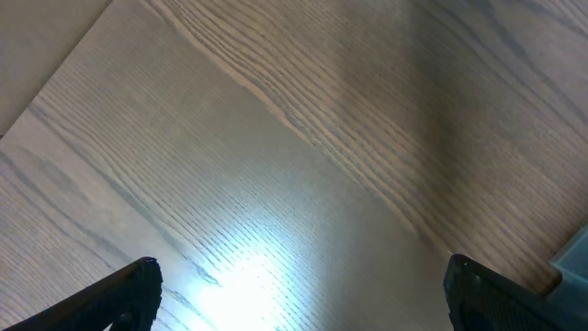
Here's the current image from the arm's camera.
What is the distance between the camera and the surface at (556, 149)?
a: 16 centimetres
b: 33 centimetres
b: 33 centimetres
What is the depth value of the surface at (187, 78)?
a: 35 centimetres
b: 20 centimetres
a: 35 centimetres
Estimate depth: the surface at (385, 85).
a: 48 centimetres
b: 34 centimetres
b: 34 centimetres
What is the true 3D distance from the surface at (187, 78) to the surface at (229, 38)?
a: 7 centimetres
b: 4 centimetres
a: 7 centimetres
